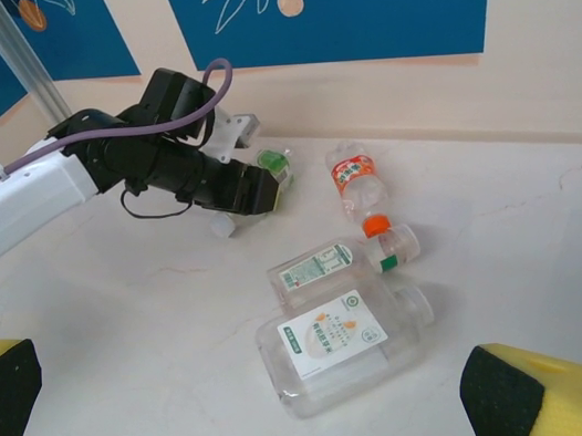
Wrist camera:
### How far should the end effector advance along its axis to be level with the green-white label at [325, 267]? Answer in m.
about 0.306 m

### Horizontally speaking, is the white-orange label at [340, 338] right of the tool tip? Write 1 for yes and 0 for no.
1

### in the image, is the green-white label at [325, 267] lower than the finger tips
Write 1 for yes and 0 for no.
0

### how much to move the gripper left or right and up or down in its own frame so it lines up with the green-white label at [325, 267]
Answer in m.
0.081 m right; 0.186 m down

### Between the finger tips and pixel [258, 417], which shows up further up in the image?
the finger tips

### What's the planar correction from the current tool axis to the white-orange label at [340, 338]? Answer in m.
0.085 m right; 0.214 m down

